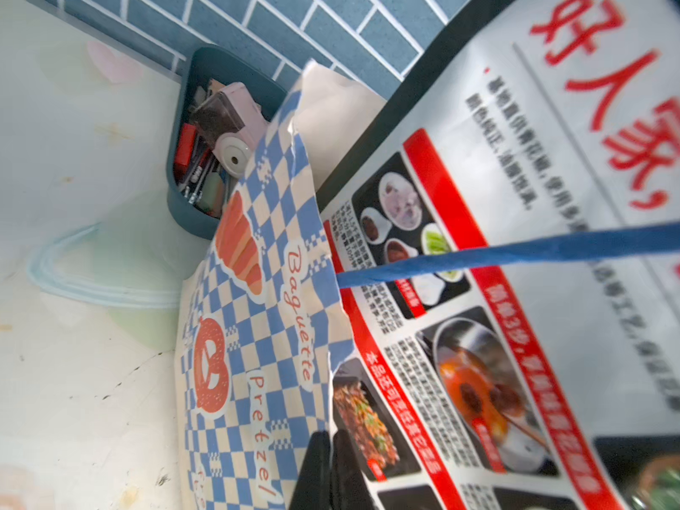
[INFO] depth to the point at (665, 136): 0.067 metres
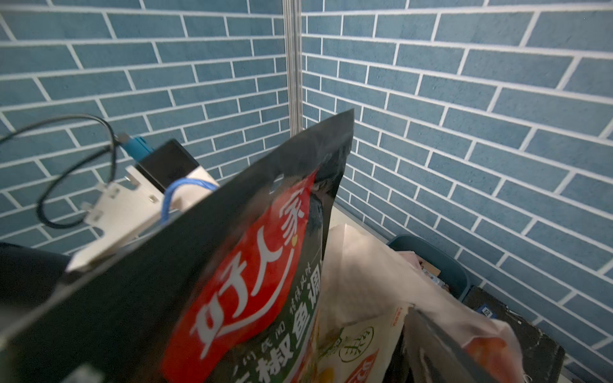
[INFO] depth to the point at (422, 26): 0.370 metres
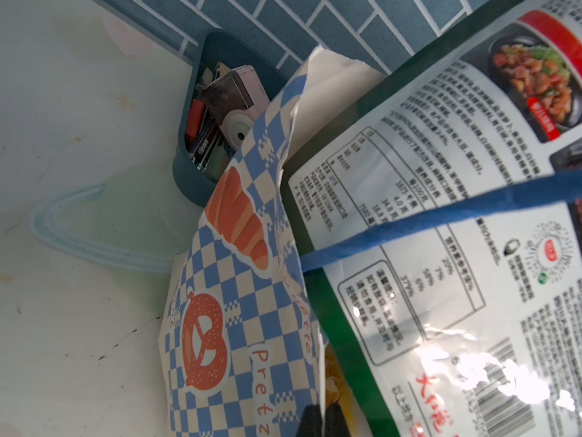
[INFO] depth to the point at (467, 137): 0.088 metres
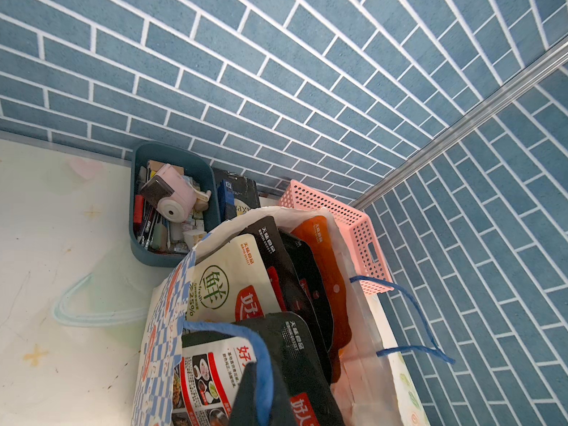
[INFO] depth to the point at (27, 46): 0.323 metres
